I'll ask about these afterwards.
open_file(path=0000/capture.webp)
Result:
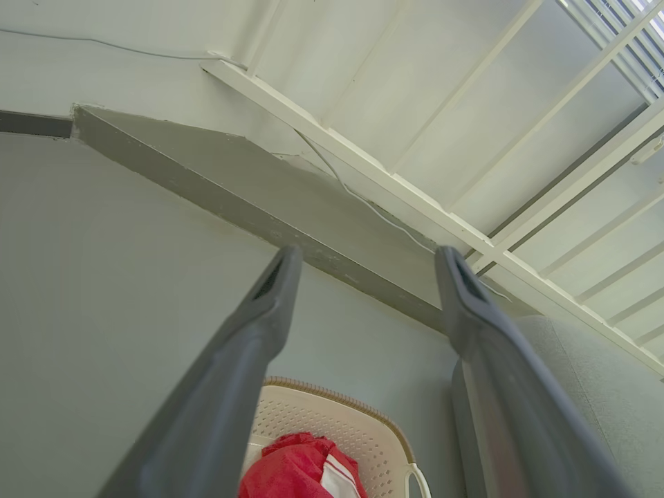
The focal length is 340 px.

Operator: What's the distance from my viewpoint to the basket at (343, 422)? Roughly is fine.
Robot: 0.52 meters, roughly.
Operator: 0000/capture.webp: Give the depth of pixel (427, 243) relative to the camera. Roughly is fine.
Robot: Maybe 1.12 meters.
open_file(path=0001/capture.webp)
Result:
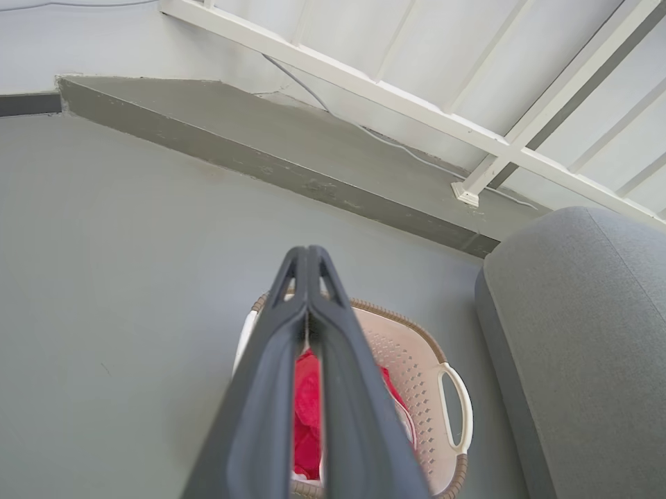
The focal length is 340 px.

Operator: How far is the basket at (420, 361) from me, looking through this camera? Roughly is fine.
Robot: Depth: 0.50 meters.
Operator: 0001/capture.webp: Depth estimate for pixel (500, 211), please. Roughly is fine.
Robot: Roughly 1.03 meters.
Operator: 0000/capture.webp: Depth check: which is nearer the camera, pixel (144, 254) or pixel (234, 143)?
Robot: Closer: pixel (144, 254)
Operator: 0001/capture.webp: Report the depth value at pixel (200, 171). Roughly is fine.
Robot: 0.69 meters or so.
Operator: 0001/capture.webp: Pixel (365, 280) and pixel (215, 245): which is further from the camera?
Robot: Pixel (365, 280) lies farther out.
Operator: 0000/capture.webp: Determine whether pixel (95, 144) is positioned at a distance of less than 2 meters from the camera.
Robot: yes
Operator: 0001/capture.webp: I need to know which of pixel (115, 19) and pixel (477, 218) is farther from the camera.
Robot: I'd go with pixel (477, 218).
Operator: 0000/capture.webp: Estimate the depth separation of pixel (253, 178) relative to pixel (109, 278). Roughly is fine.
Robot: by 0.25 meters
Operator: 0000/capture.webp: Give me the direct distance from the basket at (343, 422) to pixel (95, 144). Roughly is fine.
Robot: I get 0.70 meters.
